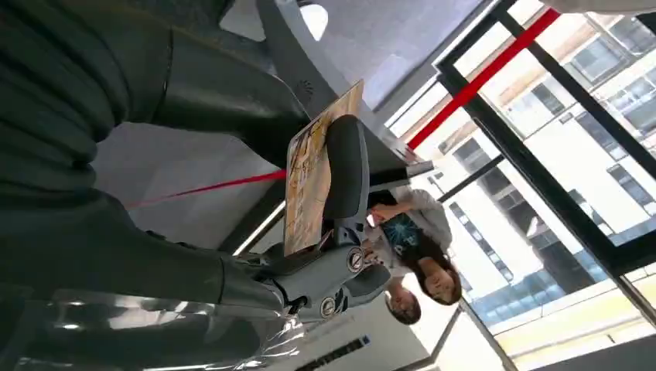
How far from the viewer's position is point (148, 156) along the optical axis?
201.9 centimetres

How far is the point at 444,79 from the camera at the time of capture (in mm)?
3378

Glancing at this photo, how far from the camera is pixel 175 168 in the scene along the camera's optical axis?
2.317 metres

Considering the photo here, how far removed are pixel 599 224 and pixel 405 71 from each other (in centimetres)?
209.9

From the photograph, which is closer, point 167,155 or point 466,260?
point 167,155

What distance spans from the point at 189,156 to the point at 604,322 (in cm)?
360.5

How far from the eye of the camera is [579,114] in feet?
8.774

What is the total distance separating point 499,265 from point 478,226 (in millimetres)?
424

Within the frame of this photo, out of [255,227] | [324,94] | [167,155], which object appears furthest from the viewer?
[255,227]

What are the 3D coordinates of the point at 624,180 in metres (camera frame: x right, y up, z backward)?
(2.274, 0.058, -2.544)

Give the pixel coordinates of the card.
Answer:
[310,182]

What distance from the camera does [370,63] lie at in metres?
2.642

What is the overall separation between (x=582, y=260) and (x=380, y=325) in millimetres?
1872

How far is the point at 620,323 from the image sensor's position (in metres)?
2.753

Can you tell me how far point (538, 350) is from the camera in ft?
10.069

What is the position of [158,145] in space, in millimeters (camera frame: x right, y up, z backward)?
(-1012, 253, -1989)

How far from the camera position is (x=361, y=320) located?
3305 millimetres

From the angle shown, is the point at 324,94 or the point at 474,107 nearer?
the point at 324,94
